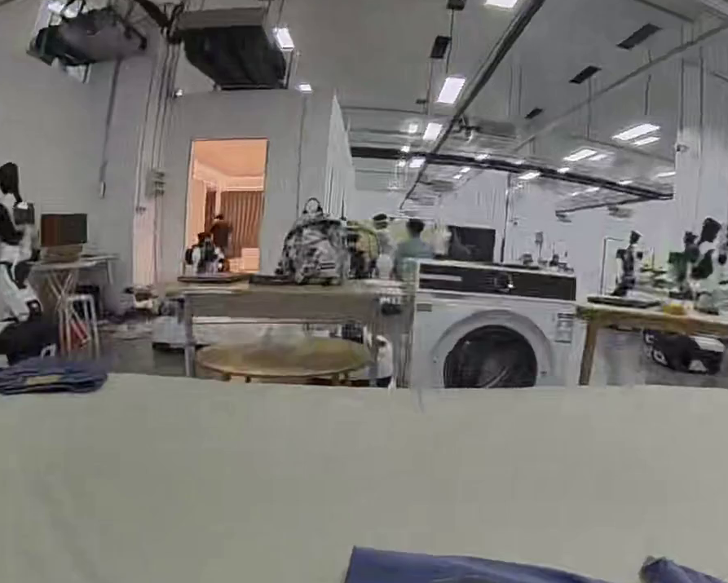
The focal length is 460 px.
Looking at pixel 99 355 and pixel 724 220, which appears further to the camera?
pixel 724 220

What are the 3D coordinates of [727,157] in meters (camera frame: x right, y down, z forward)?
(5.190, -2.283, 5.328)

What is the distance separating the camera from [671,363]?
3722 millimetres

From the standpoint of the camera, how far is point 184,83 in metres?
6.30

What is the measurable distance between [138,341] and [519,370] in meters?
3.79

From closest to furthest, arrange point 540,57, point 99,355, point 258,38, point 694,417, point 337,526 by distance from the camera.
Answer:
point 337,526
point 694,417
point 99,355
point 258,38
point 540,57

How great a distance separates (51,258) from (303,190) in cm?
332.7

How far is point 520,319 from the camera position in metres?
1.53

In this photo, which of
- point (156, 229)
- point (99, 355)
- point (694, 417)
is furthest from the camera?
point (156, 229)

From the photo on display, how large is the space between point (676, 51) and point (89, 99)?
7800mm

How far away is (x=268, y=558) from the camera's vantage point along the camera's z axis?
0.42 meters

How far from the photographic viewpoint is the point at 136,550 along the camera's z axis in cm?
40.8

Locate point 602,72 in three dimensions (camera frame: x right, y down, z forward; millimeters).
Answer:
(4617, -4756, 8184)

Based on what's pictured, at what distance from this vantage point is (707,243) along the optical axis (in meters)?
3.69

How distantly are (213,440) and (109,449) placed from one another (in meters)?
0.17

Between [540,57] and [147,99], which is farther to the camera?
[540,57]

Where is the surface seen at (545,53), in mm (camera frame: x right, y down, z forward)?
(3306, -4871, 8076)

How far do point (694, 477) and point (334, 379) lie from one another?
1.35m

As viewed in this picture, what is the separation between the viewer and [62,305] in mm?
3678

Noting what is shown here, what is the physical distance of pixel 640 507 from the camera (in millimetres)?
500

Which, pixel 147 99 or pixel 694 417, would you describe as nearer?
pixel 694 417

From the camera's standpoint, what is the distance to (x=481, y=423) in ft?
2.75

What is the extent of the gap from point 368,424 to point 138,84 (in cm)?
632.4
